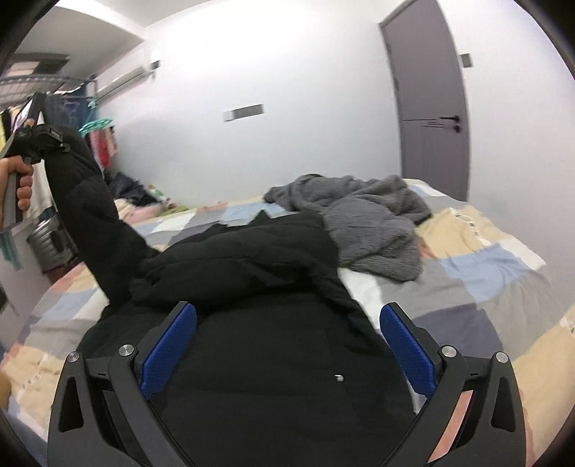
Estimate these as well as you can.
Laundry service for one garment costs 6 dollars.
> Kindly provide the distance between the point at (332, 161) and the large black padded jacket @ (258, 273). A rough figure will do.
Around 169 centimeters.
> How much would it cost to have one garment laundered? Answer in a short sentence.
Laundering one garment costs 6 dollars.
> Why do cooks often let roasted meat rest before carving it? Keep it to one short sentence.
Resting helps the meat hold on to its juices when it is cut.
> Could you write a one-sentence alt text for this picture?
A gripper's-eye view of a bedroom where part of a black garment is being lifted off a bed, with another garment lying behind it.
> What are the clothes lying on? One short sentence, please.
They are lying on a bed with a pastel, multicoloured sheet.
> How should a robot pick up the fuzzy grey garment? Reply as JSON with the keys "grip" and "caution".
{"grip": "pinch a thick fold near the top of the pile and lift slowly", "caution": "avoid catching the bed sheet underneath"}
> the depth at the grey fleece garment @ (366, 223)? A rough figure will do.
Around 44 centimeters.
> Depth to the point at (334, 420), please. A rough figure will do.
Around 15 centimeters.
